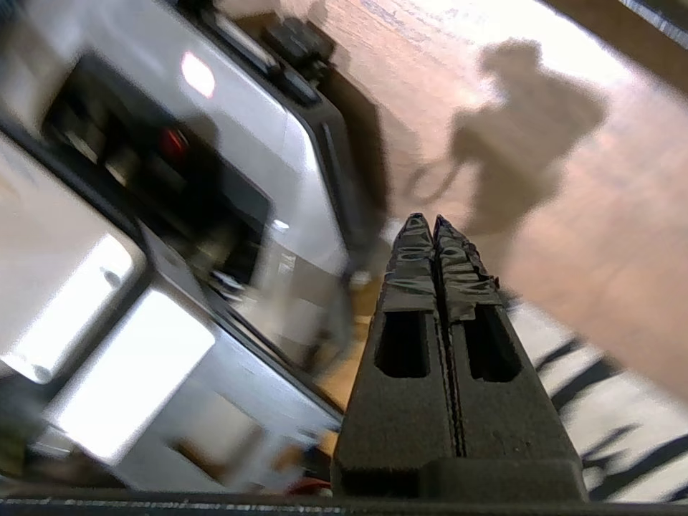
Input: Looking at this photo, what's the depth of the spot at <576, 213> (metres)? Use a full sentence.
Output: The camera sees the spot at <576, 213> at a depth of 0.594 m.
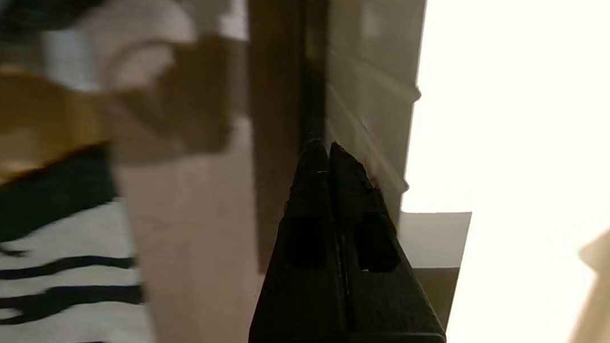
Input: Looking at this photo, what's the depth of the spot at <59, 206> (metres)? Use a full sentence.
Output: The camera sees the spot at <59, 206> at a depth of 0.505 m.
